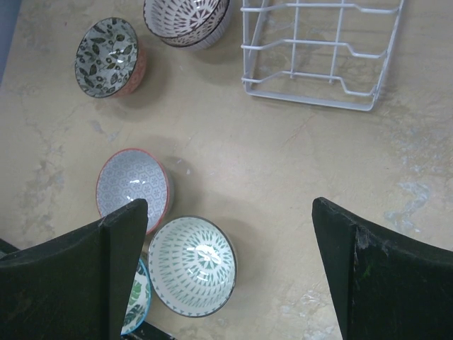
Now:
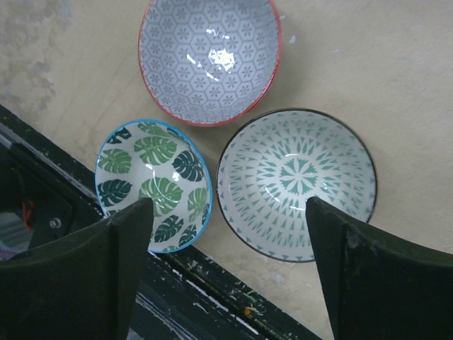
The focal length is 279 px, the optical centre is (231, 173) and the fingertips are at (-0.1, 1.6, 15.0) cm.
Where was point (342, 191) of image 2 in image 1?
[232, 260]
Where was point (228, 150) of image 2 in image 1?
[151, 249]
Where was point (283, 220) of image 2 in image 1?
[203, 290]
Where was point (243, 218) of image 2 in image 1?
[171, 293]
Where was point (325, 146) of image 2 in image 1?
[216, 233]
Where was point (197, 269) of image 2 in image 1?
out of view
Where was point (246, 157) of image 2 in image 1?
[170, 251]
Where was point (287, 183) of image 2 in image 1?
[203, 263]
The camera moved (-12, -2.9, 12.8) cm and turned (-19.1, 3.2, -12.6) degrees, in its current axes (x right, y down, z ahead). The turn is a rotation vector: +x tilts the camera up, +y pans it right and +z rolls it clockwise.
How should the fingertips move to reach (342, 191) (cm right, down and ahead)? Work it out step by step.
In image 1: (232, 260)
Lens distortion: small
With the camera's turn undone = (232, 260) rotated by (19.1, -3.2, 12.6) degrees = (208, 162)
Shift in x = 208 - 342 = -134 px
Pixels from centre = 208 - 231 = -23 px
Depth = (focal length * move right - pixels from centre * move ahead) / shift = (279 * (-12) - (-23) * 12.8) / (-134) = (-3348 - (-294.4)) / (-134) = -3053.6 / (-134) = 22.8 cm
Right of the camera = (x - centre x) * depth / focal length = (342 - 231) * 22.8 / 279 = 9.1 cm
Down from the camera = (y - centre y) * depth / focal length = (191 - 173) * 22.8 / 279 = 1.5 cm
Offset = (right, down, depth) - fingertips = (9.1, 1.5, 22.8) - (-0.1, 1.6, 15.0) = (9.2, -0.1, 7.8) cm
Between the fingers? no
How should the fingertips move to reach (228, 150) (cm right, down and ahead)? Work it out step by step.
In image 1: (151, 249)
Lens distortion: small
With the camera's turn undone = (151, 249) rotated by (19.1, -3.2, 12.6) degrees = (131, 135)
Shift in x = 131 - 228 = -97 px
Pixels from centre = 131 - 231 = -100 px
Depth = (focal length * move right - pixels from centre * move ahead) / shift = (279 * (-12) - (-100) * 12.8) / (-97) = (-3348 - (-1280)) / (-97) = -2068 / (-97) = 21.3 cm
Right of the camera = (x - centre x) * depth / focal length = (228 - 231) * 21.3 / 279 = -0.2 cm
Down from the camera = (y - centre y) * depth / focal length = (150 - 173) * 21.3 / 279 = -1.8 cm
Offset = (right, down, depth) - fingertips = (-0.2, -1.8, 21.3) - (-0.1, 1.6, 15.0) = (-0.1, -3.4, 6.3) cm
Between the fingers? no
